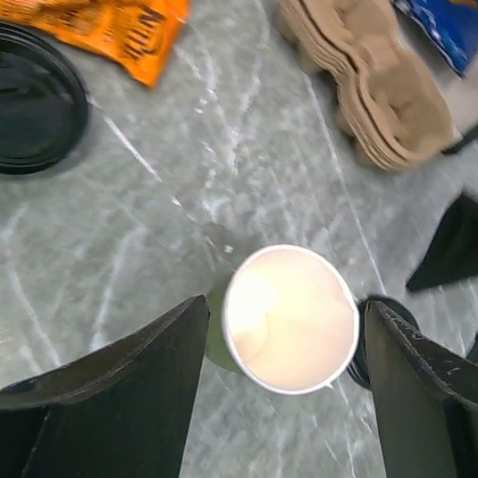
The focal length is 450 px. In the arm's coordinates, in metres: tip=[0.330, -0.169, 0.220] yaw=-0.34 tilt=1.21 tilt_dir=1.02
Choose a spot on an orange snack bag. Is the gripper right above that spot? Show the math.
Orange snack bag: at (126, 21)
Going straight down, the gripper lands at: (157, 345)
Error right in the picture ≈ -0.055 m
Error up in the picture ≈ 0.239 m
Picture right, in the arm's axes = (cos(yaw), sin(yaw)) = (cos(-0.34), sin(-0.34)) = (0.943, -0.333)
Picture up, in the arm's axes = (-sin(yaw), cos(yaw)) = (0.333, 0.943)
Move = error right * picture right + error up * picture up = -0.055 * (0.943, -0.333) + 0.239 * (0.333, 0.943) = (0.028, 0.244) m
Target = tip + move = (0.330, -0.169) + (0.028, 0.244) = (0.358, 0.075) m
Distance to move = sqrt(0.028^2 + 0.244^2) = 0.246 m
Lined up (within 0.02 m)? 0.246 >= 0.02, so no
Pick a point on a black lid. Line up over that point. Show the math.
Black lid: at (15, 111)
Going straight down, the gripper lands at: (157, 345)
Error right in the picture ≈ -0.112 m
Error up in the picture ≈ 0.142 m
Picture right, in the arm's axes = (cos(yaw), sin(yaw)) = (cos(-0.34), sin(-0.34)) = (0.943, -0.333)
Picture up, in the arm's axes = (-sin(yaw), cos(yaw)) = (0.333, 0.943)
Move = error right * picture right + error up * picture up = -0.112 * (0.943, -0.333) + 0.142 * (0.333, 0.943) = (-0.058, 0.171) m
Target = tip + move = (0.330, -0.169) + (-0.058, 0.171) = (0.272, 0.002) m
Distance to move = sqrt((-0.058)^2 + 0.171^2) = 0.181 m
Lined up already (within 0.02 m)? 0.181 >= 0.02, so no
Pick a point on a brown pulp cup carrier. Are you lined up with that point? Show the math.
Brown pulp cup carrier: at (401, 102)
Going straight down, the gripper lands at: (157, 345)
Error right in the picture ≈ 0.206 m
Error up in the picture ≈ 0.250 m
Picture right, in the arm's axes = (cos(yaw), sin(yaw)) = (cos(-0.34), sin(-0.34)) = (0.943, -0.333)
Picture up, in the arm's axes = (-sin(yaw), cos(yaw)) = (0.333, 0.943)
Move = error right * picture right + error up * picture up = 0.206 * (0.943, -0.333) + 0.250 * (0.333, 0.943) = (0.278, 0.167) m
Target = tip + move = (0.330, -0.169) + (0.278, 0.167) = (0.608, -0.002) m
Distance to move = sqrt(0.278^2 + 0.167^2) = 0.324 m
Lined up (within 0.02 m)? 0.324 >= 0.02, so no
